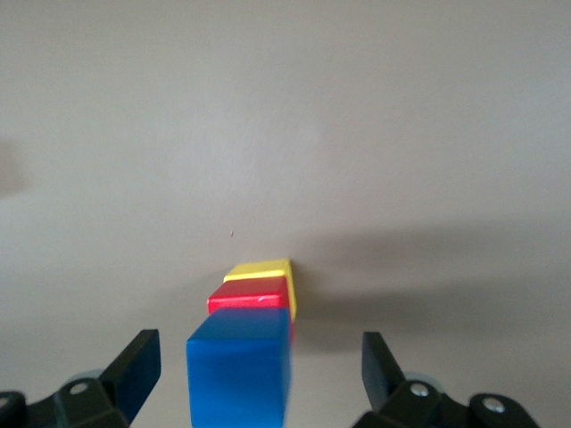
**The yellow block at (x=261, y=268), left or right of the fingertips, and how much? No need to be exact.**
left 1 centimeter

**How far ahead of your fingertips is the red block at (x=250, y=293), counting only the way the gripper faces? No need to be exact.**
approx. 6 centimeters

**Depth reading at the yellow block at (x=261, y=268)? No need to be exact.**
approx. 29 centimeters

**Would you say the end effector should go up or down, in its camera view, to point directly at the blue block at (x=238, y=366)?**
down

